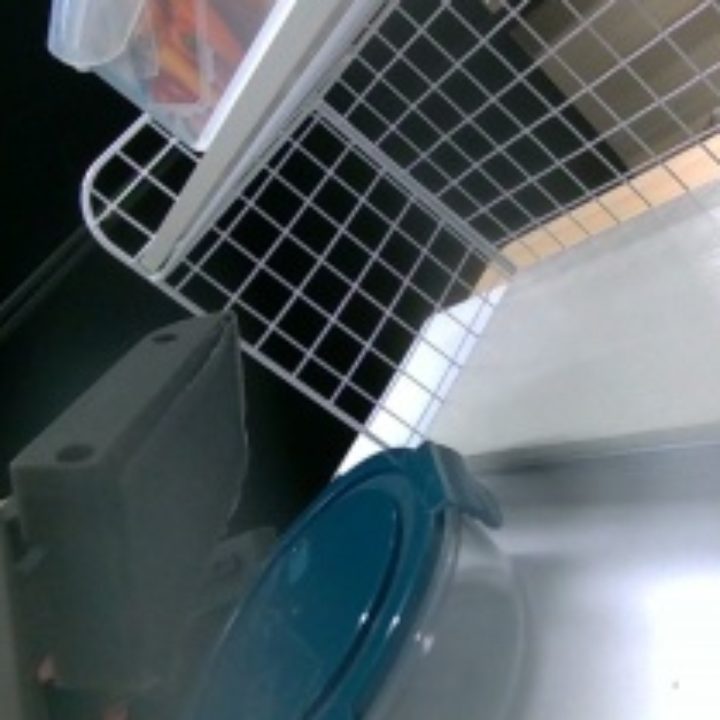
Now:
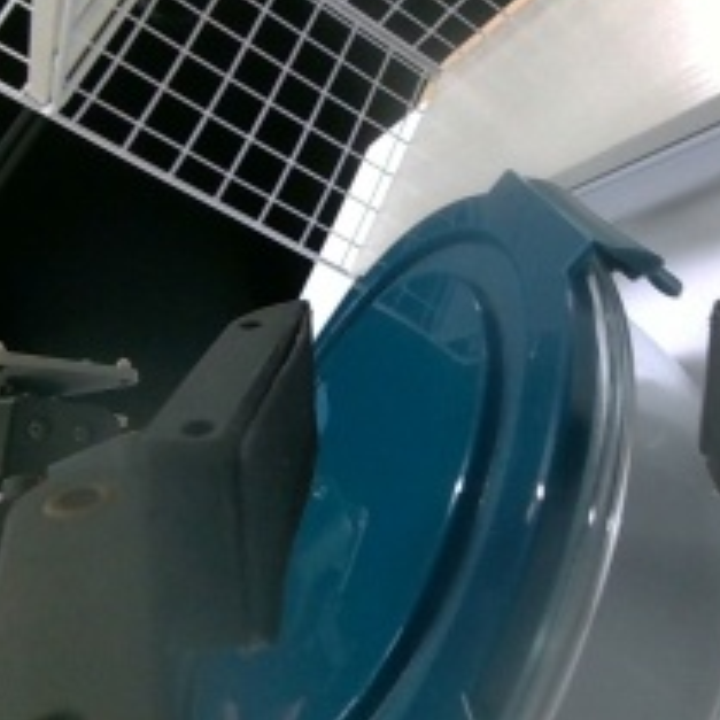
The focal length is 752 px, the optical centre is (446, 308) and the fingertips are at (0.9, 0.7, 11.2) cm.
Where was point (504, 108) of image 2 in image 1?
[589, 334]
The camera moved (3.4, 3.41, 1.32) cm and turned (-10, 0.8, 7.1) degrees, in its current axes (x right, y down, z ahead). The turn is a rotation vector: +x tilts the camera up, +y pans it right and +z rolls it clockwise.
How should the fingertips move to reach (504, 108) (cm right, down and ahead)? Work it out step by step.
In image 1: (589, 334)
Lens distortion: small
Without the rotation = (589, 334) rotated by (10, -0.8, -7.1) degrees = (574, 185)
Parallax in y = 185 - 108 = 77 px
Pixels from centre = 185 - 308 = -123 px
Depth = (focal length · move down - pixels from centre · move ahead) / parallax = (752 · 3.41 - (-123) · 1.32) / 77 = (2564.32 - (-162.36)) / 77 = 2726.68 / 77 = 35.4 cm
Right of the camera = (x - centre x) · depth / focal length = (504 - 446) · 35.4 / 752 = 2.7 cm
Down from the camera = (y - centre y) · depth / focal length = (108 - 308) · 35.4 / 752 = -9.4 cm
Offset = (right, down, depth) - fingertips = (2.7, -9.4, 35.4) - (0.9, 0.7, 11.2) = (1.8, -10.1, 24.2) cm
Between the fingers? no
